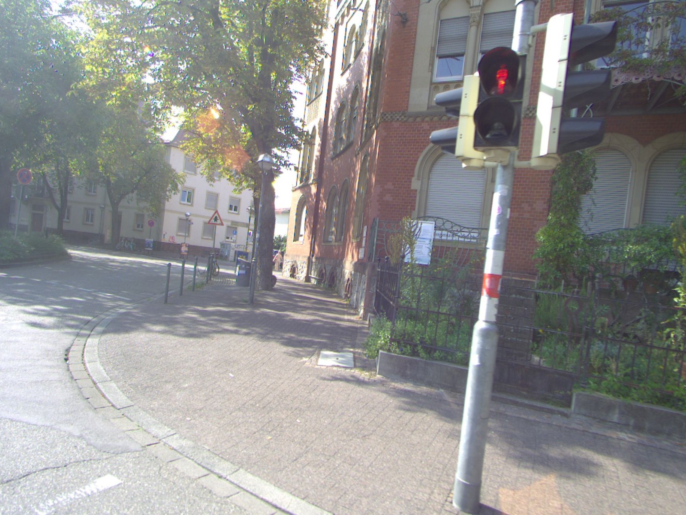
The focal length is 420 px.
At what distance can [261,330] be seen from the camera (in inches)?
297

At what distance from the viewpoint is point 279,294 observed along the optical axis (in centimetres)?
1369

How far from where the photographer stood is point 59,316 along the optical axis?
7.14m

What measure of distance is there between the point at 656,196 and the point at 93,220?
4731 cm

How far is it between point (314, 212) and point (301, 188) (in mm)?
2902

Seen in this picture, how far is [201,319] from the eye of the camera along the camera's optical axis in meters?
8.23

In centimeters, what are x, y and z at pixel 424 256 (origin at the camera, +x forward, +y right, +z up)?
(934, 177, 1)

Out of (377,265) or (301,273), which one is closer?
(377,265)

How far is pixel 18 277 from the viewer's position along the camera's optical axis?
1168 centimetres

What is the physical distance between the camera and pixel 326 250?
20.1 metres

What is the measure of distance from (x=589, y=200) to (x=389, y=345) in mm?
7136

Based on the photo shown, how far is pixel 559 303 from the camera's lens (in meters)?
6.67

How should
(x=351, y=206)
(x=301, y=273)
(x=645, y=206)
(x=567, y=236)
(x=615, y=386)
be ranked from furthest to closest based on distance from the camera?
(x=301, y=273) → (x=351, y=206) → (x=645, y=206) → (x=567, y=236) → (x=615, y=386)

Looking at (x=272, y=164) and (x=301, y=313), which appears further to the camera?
(x=272, y=164)

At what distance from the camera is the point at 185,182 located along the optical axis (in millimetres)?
41503

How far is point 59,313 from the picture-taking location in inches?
293

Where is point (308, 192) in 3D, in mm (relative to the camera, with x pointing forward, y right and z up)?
(23460, -1924, 3425)

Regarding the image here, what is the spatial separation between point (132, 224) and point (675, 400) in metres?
45.2

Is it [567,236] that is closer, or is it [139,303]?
[567,236]

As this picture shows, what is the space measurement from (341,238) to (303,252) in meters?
4.80

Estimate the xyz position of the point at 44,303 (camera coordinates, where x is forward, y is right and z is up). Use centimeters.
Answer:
(814, -594, -87)

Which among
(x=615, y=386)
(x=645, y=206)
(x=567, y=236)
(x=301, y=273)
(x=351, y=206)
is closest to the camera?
(x=615, y=386)

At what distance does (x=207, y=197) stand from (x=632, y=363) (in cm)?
4276
